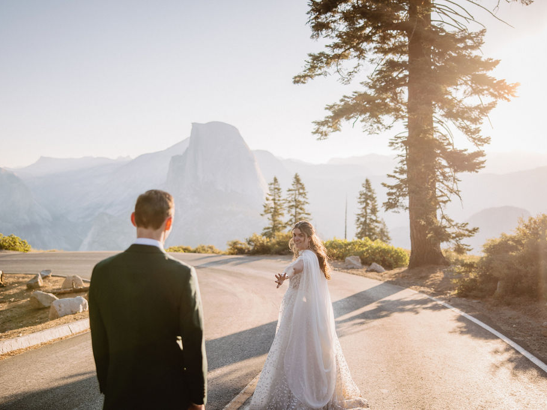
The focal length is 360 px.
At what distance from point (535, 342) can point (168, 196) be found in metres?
7.55

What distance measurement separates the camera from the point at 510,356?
586 centimetres

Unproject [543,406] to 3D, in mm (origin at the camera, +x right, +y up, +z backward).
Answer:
(3150, -2347, -4131)

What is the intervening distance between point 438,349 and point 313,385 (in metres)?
3.36

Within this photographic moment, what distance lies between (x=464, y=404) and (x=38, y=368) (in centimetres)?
616

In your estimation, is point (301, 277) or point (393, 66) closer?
point (301, 277)

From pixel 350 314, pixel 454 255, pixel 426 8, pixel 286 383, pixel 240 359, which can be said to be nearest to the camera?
pixel 286 383

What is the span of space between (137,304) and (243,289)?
10.8m

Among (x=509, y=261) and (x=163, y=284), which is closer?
(x=163, y=284)

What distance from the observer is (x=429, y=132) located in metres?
14.2

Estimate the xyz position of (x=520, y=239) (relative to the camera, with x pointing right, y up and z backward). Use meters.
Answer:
(7.76, -1.08, -11.13)

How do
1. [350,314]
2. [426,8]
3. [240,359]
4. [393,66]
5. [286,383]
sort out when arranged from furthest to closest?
[393,66] → [426,8] → [350,314] → [240,359] → [286,383]

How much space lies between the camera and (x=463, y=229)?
15164 millimetres

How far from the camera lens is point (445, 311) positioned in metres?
9.11

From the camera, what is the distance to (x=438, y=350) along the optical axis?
621 centimetres

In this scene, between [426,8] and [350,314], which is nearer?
[350,314]

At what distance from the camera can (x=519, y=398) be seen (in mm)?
4351

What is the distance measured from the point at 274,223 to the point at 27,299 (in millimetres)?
33161

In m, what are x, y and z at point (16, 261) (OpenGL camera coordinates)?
(-14.41, -3.17, -20.11)

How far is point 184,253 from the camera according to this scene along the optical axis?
89.8 ft

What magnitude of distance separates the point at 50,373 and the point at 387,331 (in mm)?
6109

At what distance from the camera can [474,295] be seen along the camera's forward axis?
35.2 ft

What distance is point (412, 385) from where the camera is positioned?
15.7 ft
